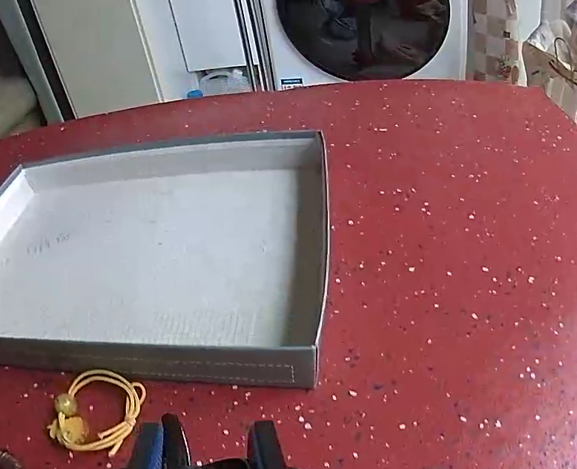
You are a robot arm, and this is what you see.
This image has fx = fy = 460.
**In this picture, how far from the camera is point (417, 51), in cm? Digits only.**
125

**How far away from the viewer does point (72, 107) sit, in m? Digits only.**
1.13

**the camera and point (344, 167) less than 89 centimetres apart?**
yes

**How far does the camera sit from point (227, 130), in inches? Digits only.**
18

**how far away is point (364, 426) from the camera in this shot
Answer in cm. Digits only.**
21

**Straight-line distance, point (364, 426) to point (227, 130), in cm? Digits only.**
33

